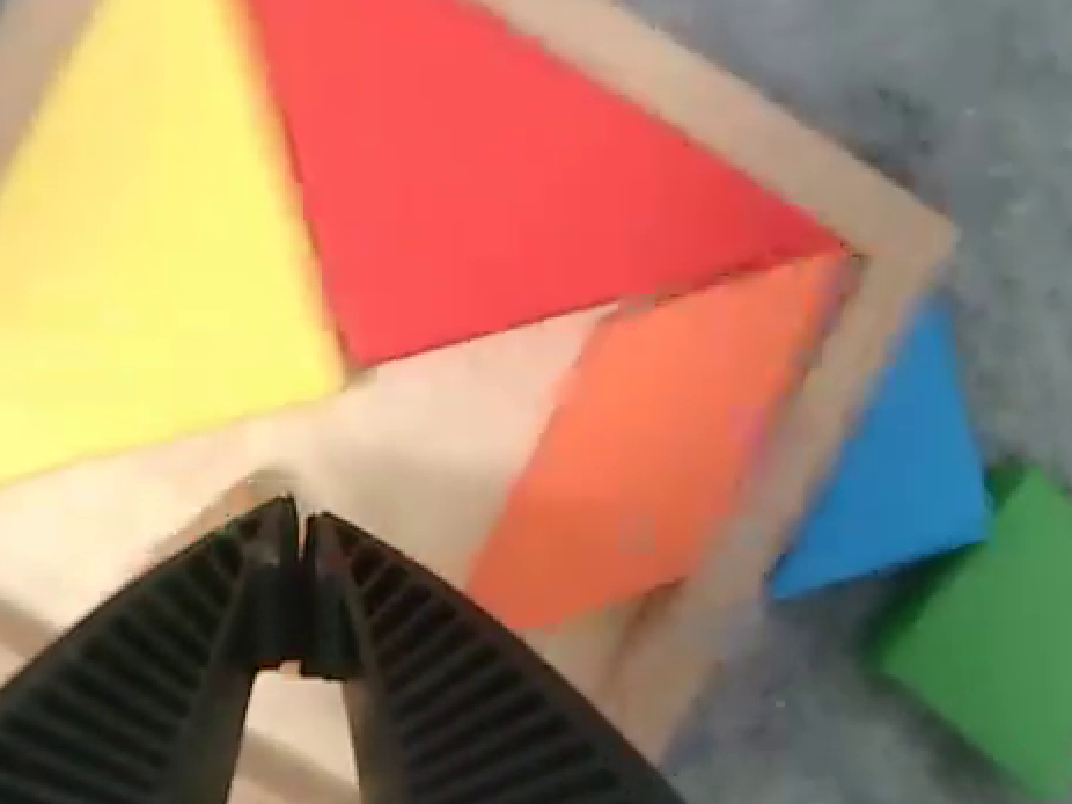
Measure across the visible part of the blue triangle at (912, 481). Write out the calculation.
Real span ≈ 2.3 cm
Edge pixels: (846, 445), (988, 523)
Apparent span = √((988 − 846)² + (523 − 445)²) = 162 px
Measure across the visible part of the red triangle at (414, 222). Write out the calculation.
Real span ≈ 4.5 cm
Edge pixels: (343, 337), (529, 41)
Apparent span = √((529 − 343)² + (337 − 41)²) = 350 px
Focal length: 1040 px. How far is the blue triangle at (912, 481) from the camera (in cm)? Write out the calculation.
Distance from the camera = focal length × real span / apparent span = 1040 × 2.3 / 162 = 14.8 cm
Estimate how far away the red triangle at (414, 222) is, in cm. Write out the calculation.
Distance from the camera = focal length × real span / apparent span = 1040 × 4.5 / 350 = 13.4 cm
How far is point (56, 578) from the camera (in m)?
0.138
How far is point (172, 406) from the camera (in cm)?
13.2
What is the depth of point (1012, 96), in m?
0.151
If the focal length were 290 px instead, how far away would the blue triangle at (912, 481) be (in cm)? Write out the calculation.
Distance from the camera = focal length × real span / apparent span = 290 × 2.3 / 162 = 4.1 cm
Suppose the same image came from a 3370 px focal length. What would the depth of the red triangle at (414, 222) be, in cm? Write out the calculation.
Distance from the camera = focal length × real span / apparent span = 3370 × 4.5 / 350 = 43.3 cm
